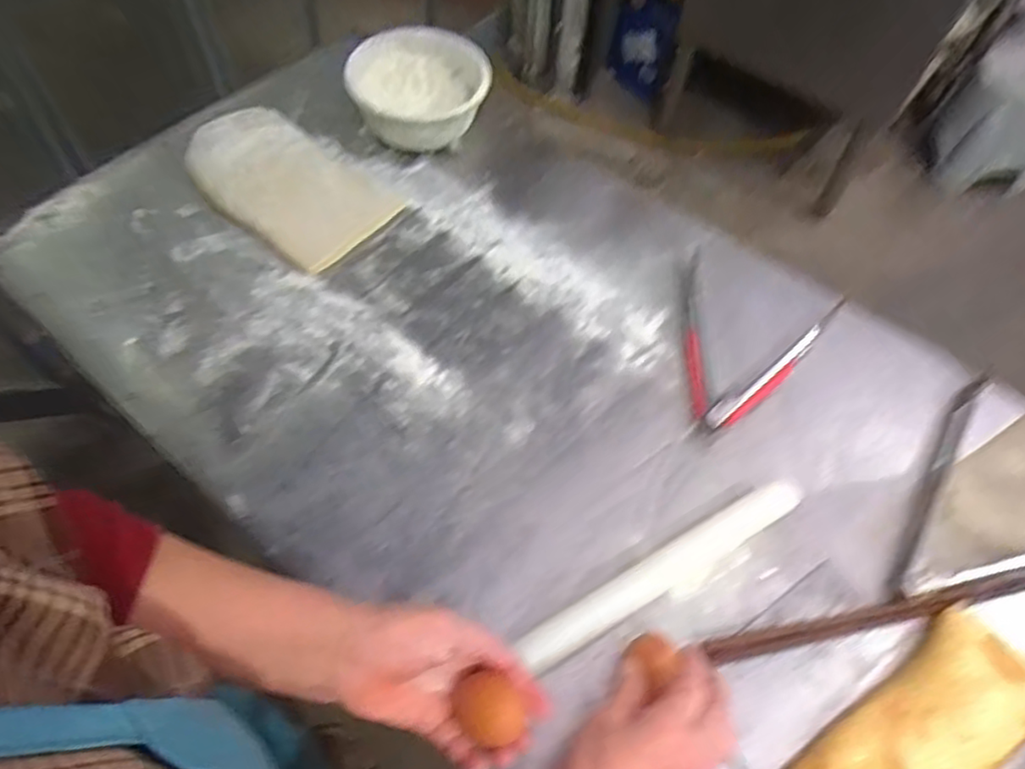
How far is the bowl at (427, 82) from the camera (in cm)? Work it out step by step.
Edges: (343, 85), (492, 85)
True size ≈ 18.3 cm
Apparent size = 492 − 343 = 149 px
Focal length ≈ 660 px
Distance = focal length × true size / apparent size = 660 × 18.3 / 149 = 81.1 cm
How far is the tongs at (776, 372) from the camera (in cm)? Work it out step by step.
Edges: (700, 248), (700, 430)
True size ≈ 18.3 cm
Apparent size = 430 − 248 = 182 px
Distance = focal length × true size / apparent size = 660 × 18.3 / 182 = 66.4 cm
